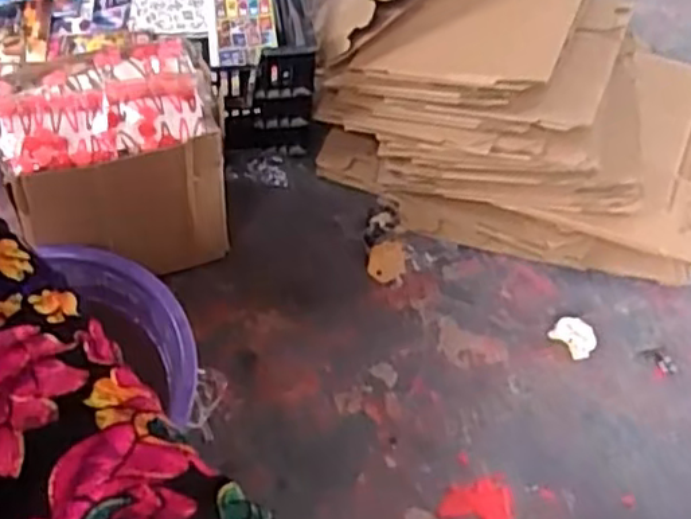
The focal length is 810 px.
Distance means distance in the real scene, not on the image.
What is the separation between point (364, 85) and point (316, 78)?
6.5cm

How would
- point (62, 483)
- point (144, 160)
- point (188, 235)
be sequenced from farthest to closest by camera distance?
point (188, 235)
point (144, 160)
point (62, 483)

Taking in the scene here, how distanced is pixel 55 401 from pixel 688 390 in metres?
0.858

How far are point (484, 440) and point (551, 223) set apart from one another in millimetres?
282

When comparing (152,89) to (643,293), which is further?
(643,293)

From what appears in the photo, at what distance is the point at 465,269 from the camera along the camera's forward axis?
40.69 inches

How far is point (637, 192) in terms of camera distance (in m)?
0.997

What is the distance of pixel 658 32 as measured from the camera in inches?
52.09

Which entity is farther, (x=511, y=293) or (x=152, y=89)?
(x=511, y=293)

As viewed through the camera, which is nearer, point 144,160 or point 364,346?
point 144,160

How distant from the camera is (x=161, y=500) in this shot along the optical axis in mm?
227

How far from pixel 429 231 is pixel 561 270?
0.161 meters

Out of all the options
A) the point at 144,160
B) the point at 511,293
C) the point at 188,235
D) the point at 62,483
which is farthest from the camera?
the point at 511,293

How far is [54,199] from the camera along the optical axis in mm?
809

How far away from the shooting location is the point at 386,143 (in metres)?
1.025

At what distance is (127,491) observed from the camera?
0.228 metres

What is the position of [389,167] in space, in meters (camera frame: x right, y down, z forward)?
(0.051, -0.117, 1.029)

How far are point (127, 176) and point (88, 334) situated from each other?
544mm

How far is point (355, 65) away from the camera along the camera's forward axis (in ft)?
3.338

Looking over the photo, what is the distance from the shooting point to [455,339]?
96.7 cm

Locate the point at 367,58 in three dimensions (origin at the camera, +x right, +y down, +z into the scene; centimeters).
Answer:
(2.6, -25.2, 101.4)

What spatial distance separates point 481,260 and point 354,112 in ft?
0.788

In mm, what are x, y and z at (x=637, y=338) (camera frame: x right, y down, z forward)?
(321, 83, 1000)
